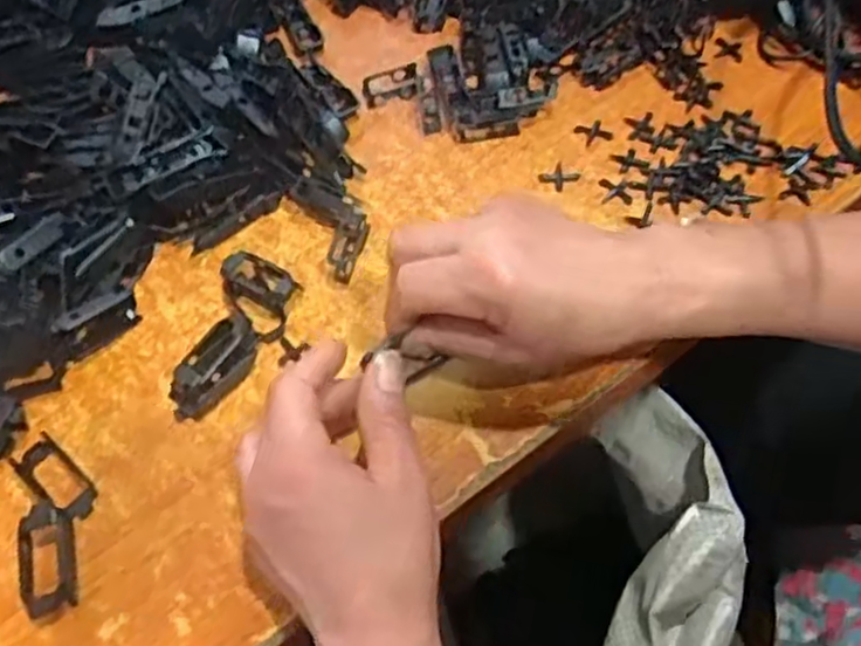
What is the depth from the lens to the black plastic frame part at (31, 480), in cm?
41.1
